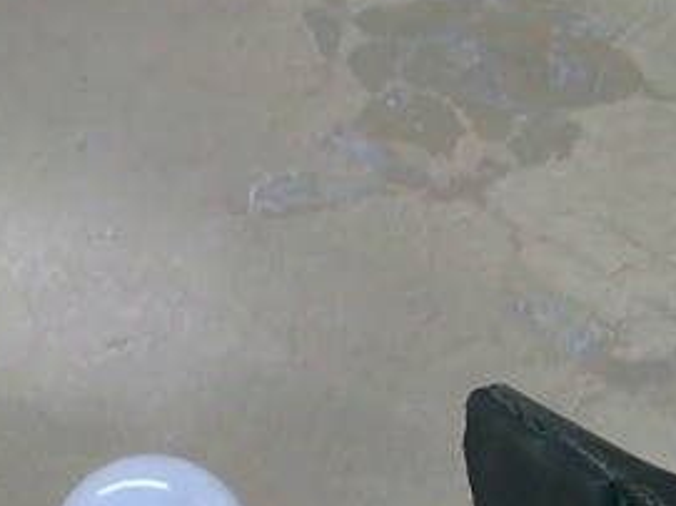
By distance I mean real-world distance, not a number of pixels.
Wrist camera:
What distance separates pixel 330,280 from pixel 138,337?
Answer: 0.053 m
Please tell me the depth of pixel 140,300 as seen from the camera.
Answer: 0.260 m
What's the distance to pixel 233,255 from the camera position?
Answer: 0.266 m
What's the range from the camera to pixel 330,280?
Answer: 0.265 m
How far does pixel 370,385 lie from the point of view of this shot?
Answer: 0.253 m
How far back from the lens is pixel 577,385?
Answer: 0.255 m
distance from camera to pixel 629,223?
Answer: 0.274 m
